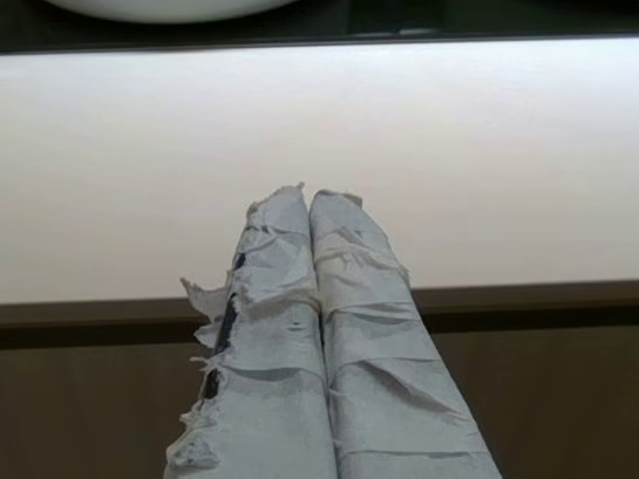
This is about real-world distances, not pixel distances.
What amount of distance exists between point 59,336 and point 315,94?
25.9 centimetres

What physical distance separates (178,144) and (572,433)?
0.324m

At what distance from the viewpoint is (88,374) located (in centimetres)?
43.4

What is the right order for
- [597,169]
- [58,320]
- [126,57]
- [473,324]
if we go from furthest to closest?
[126,57], [597,169], [473,324], [58,320]

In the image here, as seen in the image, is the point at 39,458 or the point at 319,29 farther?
the point at 319,29

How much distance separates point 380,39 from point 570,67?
14.6 centimetres

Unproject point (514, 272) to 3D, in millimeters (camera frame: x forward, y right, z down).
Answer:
(435, 106, 18)

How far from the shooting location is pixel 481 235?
0.456 m

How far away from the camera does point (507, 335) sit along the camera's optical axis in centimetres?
45.2

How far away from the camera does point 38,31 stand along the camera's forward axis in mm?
624

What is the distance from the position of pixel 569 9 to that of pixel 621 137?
0.189 metres

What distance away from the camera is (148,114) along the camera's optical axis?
21.20 inches

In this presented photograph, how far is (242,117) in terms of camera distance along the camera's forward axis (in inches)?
21.28

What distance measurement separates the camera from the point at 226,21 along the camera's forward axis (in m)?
0.645

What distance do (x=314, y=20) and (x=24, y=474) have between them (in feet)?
1.382

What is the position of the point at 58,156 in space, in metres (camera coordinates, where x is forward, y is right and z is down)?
(0.496, -0.173, -0.055)

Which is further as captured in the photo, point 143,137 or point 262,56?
point 262,56

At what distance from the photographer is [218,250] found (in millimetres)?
436

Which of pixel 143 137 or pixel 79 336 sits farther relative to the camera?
pixel 143 137

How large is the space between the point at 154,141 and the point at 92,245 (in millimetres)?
108

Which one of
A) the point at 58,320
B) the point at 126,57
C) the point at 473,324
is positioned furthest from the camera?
the point at 126,57

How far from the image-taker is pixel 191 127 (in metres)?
0.528

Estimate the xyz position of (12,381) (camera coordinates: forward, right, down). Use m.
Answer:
(0.433, -0.180, 0.083)
